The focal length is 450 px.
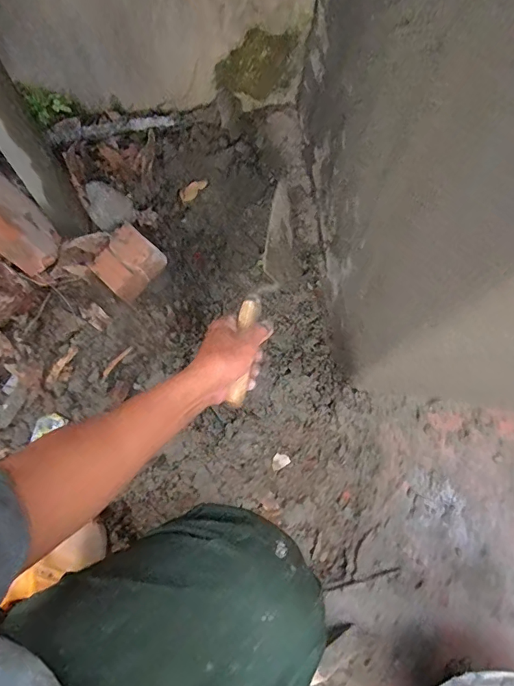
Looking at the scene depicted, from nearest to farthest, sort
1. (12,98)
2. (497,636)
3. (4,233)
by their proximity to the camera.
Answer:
1. (12,98)
2. (497,636)
3. (4,233)

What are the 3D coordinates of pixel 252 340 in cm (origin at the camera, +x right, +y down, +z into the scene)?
(-0.5, -0.4, 53.6)

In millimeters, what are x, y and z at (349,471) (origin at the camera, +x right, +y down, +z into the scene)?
(134, 187, 648)

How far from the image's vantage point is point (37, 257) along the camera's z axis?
691mm

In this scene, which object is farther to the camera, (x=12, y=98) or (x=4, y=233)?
(x=4, y=233)

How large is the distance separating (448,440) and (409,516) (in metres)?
0.122

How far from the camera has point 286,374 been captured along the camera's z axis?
71.1 cm

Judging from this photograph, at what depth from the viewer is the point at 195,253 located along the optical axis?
759 mm

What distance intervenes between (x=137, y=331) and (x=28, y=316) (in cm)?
16.9

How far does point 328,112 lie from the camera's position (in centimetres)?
60.3

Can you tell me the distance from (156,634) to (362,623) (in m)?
0.361

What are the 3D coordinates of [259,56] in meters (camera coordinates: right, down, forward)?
(0.003, -0.436, 0.678)

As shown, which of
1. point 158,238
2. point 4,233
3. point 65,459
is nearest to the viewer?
point 65,459

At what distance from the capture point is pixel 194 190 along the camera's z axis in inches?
30.76

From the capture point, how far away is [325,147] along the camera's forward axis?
0.638 m

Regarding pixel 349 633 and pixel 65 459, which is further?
pixel 349 633

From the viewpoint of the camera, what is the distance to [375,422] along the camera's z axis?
65.5 centimetres

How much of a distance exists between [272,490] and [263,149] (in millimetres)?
591

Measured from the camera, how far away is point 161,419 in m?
0.465

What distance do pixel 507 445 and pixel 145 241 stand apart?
0.607 meters

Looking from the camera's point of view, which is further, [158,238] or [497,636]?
[158,238]

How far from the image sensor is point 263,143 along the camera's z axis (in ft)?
2.644

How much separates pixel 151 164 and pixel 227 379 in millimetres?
438
